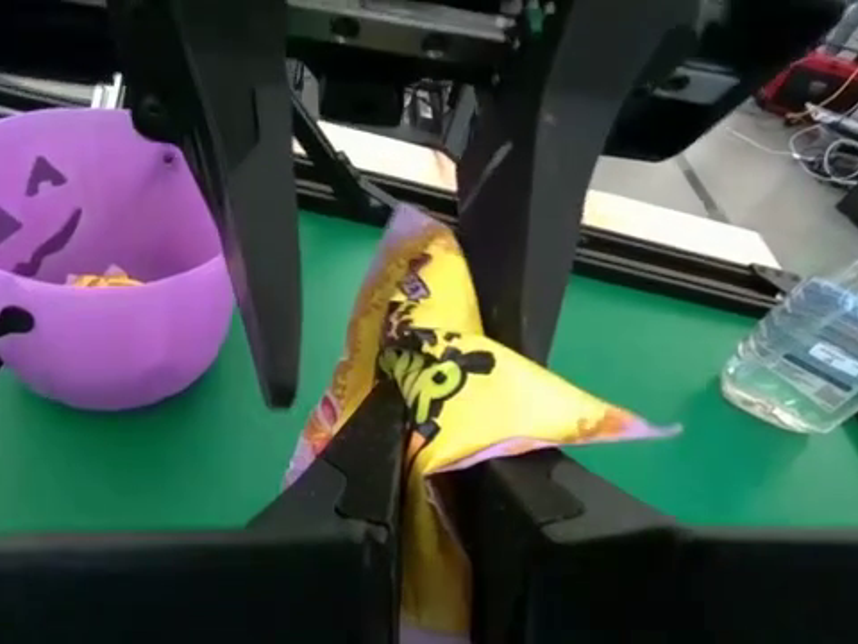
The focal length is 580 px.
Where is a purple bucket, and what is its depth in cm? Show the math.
Position in the image: (58, 199)
Edge pixels: (10, 119), (172, 395)
Apparent size = √((172 − 10)² + (395 − 119)²) = 320 px
Real size ≈ 19.4 cm
Distance = focal length × real size ÷ apparent size = 580 × 19.4 ÷ 320 = 35.2 cm
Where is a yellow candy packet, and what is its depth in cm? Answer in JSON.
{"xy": [494, 408], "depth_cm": 7.9}
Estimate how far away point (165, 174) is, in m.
0.419
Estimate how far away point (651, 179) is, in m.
2.786
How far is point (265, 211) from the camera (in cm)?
9.3
